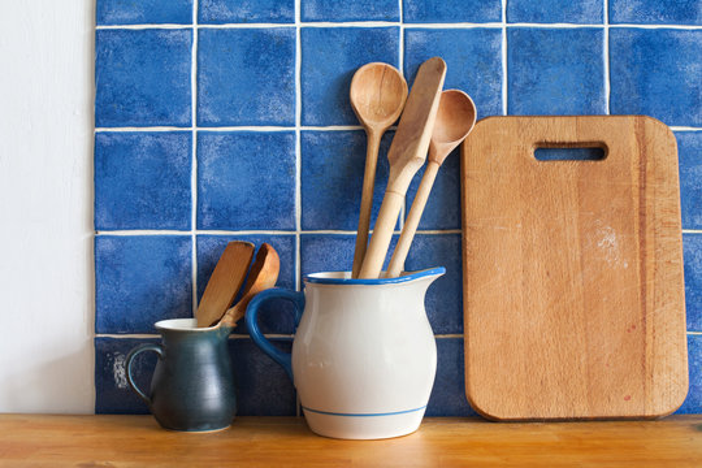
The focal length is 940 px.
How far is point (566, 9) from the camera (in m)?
0.990
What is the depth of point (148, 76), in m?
0.986
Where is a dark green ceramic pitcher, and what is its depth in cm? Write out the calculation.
Location: (189, 377)
Edges: (177, 319), (200, 430)
Size in the image = √((200 - 177)² + (430 - 319)²) = 113 px
Real size ≈ 11.0 cm
Depth = focal length × real size / size in the image = 940 × 11.0 / 113 = 91.5 cm
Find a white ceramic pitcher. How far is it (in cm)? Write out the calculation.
Location: (358, 351)
Edges: (308, 276), (410, 432)
Size in the image = √((410 - 308)² + (432 - 276)²) = 186 px
Real size ≈ 17.4 cm
Depth = focal length × real size / size in the image = 940 × 17.4 / 186 = 87.9 cm
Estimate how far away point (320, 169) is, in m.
0.979
